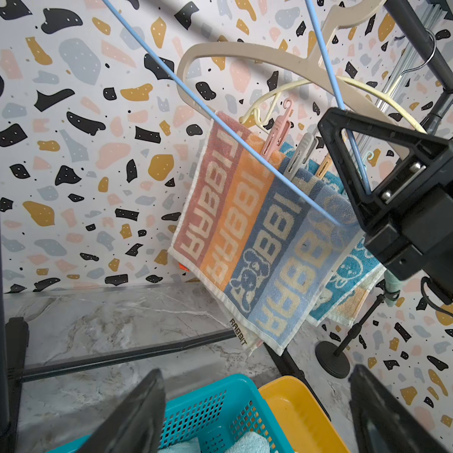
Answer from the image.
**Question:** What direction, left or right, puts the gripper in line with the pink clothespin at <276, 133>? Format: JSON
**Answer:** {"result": "right"}

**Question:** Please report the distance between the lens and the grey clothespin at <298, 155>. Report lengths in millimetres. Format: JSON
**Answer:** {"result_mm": 291}

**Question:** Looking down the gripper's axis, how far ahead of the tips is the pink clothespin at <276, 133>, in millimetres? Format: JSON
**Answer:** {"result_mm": 260}

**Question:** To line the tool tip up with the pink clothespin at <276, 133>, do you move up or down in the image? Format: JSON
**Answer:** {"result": "up"}

